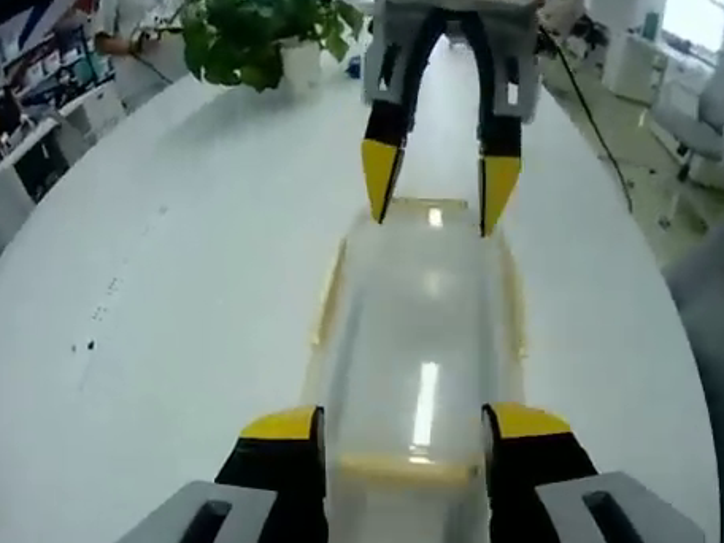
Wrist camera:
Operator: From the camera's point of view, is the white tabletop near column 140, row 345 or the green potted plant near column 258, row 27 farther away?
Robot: The green potted plant.
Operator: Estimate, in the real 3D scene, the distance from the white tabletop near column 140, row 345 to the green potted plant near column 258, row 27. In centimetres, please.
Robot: ~49.9 cm.
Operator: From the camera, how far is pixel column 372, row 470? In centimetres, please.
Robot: ~18.7 cm.
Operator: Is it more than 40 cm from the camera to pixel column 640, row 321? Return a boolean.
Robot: False
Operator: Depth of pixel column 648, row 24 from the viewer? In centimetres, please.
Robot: ~178.4 cm.
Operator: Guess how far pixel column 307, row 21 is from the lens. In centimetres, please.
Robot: ~48.3 cm.
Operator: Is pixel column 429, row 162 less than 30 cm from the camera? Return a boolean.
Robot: False
